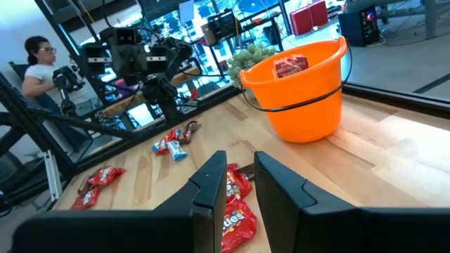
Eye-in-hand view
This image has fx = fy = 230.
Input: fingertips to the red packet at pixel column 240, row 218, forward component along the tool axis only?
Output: roughly 5.4 inches
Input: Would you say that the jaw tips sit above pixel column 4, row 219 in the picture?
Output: yes
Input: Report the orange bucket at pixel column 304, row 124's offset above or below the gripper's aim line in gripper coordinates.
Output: down by 2.6 inches
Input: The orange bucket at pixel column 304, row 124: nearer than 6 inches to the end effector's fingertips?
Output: no
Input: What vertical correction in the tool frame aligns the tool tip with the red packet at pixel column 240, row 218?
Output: down by 6.4 inches
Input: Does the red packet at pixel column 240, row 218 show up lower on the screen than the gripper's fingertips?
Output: yes
